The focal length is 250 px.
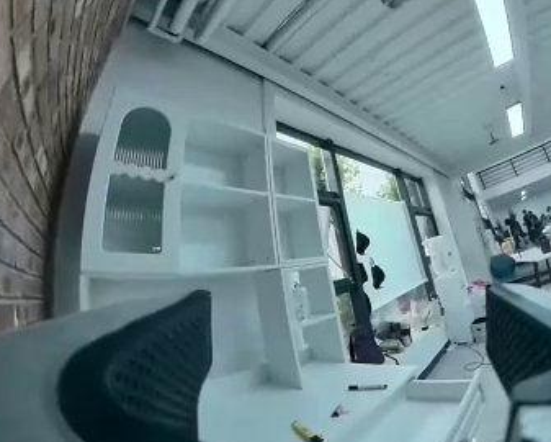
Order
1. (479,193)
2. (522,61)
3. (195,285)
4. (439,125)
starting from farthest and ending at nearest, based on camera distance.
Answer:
(479,193) > (439,125) > (522,61) > (195,285)

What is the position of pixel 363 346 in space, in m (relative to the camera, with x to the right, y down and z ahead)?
(0.636, 1.018, 1.821)

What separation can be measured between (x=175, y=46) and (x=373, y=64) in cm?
164.2

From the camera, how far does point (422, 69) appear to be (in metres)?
1.814

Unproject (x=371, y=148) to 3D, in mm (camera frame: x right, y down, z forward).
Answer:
(1183, -904, 2820)

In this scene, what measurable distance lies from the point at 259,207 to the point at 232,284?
0.401 meters

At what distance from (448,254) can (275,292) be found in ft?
8.050

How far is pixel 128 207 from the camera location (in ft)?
2.565

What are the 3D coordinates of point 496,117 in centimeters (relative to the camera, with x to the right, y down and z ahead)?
(323.0, -147.5, 246.7)

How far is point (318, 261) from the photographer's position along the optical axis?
118.6 cm

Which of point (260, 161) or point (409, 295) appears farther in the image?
point (409, 295)

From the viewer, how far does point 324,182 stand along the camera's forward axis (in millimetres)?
2456

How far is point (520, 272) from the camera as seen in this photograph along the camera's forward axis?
8.580 ft

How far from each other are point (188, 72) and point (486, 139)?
15.333ft

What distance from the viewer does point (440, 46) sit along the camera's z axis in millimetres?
1506

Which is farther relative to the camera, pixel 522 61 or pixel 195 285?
pixel 522 61

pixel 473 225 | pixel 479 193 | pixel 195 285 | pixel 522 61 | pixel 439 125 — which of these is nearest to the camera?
pixel 195 285

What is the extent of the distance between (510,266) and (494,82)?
2792 millimetres

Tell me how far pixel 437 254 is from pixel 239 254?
2.466 meters

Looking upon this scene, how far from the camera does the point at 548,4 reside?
2.335ft

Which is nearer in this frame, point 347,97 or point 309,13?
point 309,13

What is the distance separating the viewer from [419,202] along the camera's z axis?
376.5cm

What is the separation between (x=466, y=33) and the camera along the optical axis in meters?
1.308
